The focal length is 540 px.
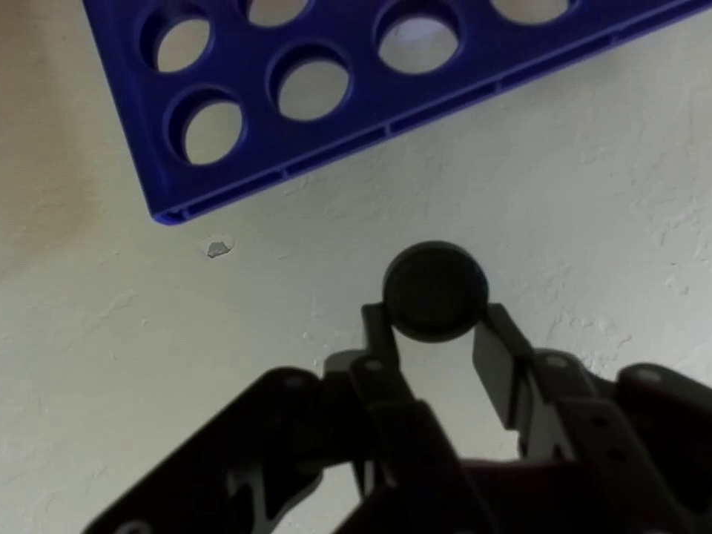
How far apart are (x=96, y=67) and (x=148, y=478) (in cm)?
32.8

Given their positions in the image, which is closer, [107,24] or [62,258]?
[107,24]

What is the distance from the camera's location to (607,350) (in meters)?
0.31

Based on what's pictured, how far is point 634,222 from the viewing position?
31.5 cm

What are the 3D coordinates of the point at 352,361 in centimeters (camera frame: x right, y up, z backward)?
(-0.1, -2.3, -13.0)

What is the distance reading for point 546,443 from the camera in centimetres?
10.9

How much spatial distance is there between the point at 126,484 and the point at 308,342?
13.2 cm

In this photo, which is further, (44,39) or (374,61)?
(44,39)

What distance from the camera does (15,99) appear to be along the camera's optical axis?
343 mm

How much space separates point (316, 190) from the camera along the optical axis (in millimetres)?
327

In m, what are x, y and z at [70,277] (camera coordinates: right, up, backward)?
(-0.174, -0.006, -0.326)

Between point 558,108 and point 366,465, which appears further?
point 558,108

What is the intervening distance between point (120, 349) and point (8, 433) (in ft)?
0.27

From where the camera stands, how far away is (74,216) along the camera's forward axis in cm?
33.1

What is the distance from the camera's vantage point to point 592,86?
0.33 meters

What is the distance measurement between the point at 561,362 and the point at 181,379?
0.796 feet

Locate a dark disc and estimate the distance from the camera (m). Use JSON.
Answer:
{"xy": [435, 289], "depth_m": 0.167}

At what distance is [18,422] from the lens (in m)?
0.32
